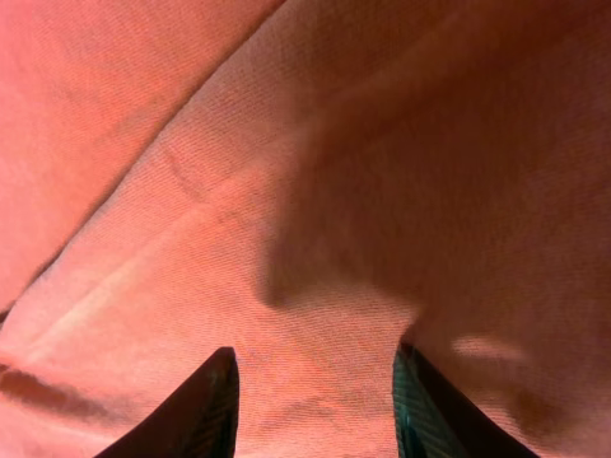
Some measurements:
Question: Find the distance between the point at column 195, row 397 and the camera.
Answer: 2.8 inches

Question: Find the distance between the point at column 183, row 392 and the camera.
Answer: 2.8 inches

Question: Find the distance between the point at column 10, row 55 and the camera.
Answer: 5.1 inches

